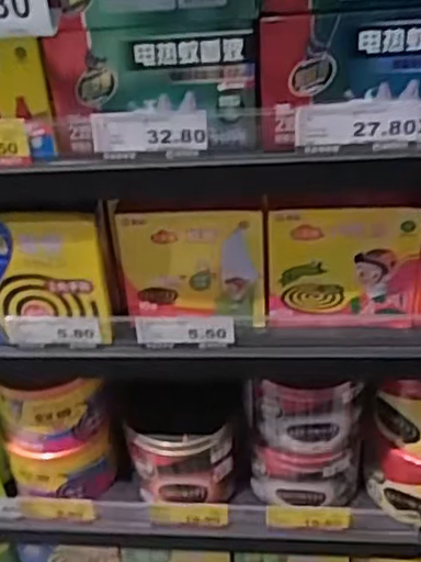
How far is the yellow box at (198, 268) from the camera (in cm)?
66.0
